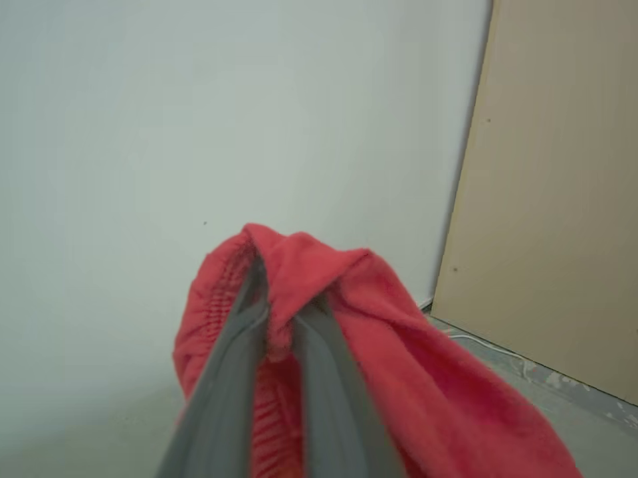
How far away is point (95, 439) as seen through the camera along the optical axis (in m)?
0.292

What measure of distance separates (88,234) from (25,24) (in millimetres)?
208

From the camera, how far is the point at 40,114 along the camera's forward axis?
0.287 meters

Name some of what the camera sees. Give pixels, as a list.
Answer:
- tan board (583,198)

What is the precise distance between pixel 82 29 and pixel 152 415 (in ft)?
1.378

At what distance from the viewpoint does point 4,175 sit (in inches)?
10.80

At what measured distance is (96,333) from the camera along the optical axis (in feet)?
1.150

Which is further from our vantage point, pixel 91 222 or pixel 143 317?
pixel 143 317

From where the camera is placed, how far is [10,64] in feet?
0.862

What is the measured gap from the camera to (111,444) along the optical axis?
0.947 ft

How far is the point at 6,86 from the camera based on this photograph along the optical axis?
0.867 ft

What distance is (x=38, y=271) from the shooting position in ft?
0.985

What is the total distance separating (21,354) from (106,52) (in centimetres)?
34.7

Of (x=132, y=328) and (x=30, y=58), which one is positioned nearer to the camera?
(x=30, y=58)

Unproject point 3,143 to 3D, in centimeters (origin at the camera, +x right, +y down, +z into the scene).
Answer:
(-30.1, -9.3, 27.0)

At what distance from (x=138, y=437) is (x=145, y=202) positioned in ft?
0.866

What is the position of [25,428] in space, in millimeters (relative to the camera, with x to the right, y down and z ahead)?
(-354, 230, 328)
